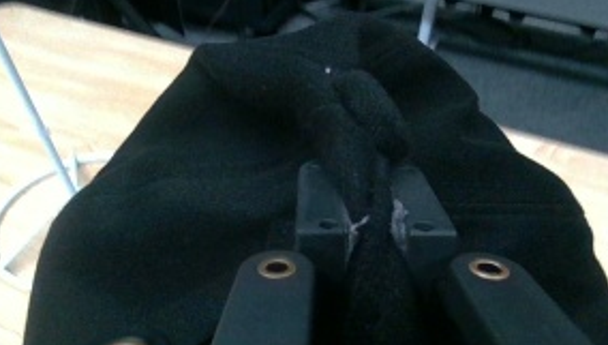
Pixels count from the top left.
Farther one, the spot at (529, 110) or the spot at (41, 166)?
spot at (529, 110)

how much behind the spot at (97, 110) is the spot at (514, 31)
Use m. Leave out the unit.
1.51

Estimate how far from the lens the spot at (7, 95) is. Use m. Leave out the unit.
0.48

